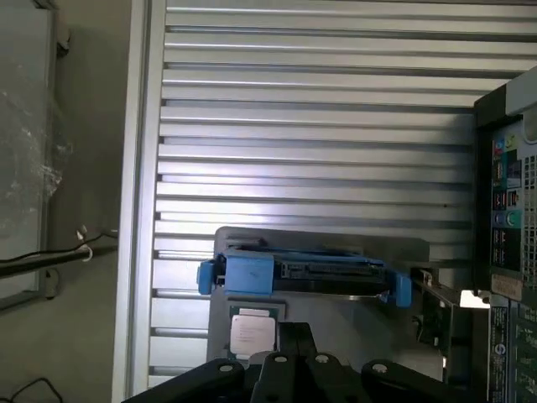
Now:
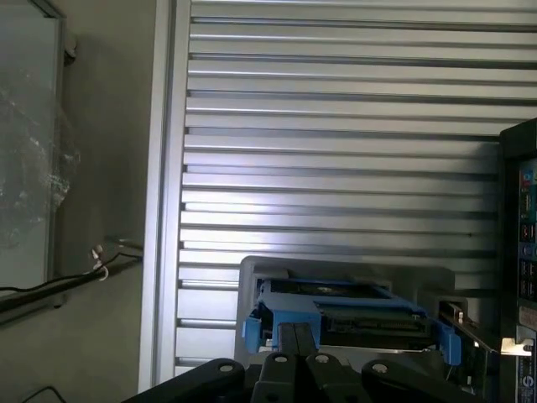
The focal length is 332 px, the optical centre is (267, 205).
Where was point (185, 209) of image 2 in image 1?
[161, 180]
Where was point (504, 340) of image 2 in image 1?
[463, 292]
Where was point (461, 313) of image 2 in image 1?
[430, 277]
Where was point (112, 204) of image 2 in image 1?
[105, 196]
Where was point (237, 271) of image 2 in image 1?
[212, 242]
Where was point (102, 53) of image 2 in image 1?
[96, 45]
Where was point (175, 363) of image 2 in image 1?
[151, 334]
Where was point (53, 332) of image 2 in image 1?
[45, 324]
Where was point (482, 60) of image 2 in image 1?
[457, 33]
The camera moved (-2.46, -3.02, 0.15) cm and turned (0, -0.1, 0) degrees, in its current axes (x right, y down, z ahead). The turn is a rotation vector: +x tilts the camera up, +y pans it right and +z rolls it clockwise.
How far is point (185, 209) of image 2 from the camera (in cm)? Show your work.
Same point in image 1: (161, 180)
Lens distortion: small
Corrected for the turn = (161, 180) rotated by (0, 0.1, 0) degrees = (162, 180)
Shift in y = 180 - 209 = -29 px
Pixels from centre = 180 - 205 = -25 px
Depth = (focal length · move down - pixels from centre · move ahead) / shift = (332 · (-3.02) - (-25) · 0.15) / (-29) = (-1002.64 - (-3.75)) / (-29) = -998.89 / (-29) = 34.4 cm
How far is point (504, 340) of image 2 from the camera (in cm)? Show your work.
Same point in image 1: (463, 292)
Lens distortion: small
Corrected for the turn = (463, 292) rotated by (0, 0.1, 0) degrees = (464, 292)
Shift in y = 292 - 340 = -48 px
Pixels from centre = 292 - 205 = 87 px
Depth = (focal length · move down - pixels from centre · move ahead) / shift = (332 · (-3.02) - 87 · 0.15) / (-48) = (-1002.64 - 13.05) / (-48) = -1015.69 / (-48) = 21.2 cm
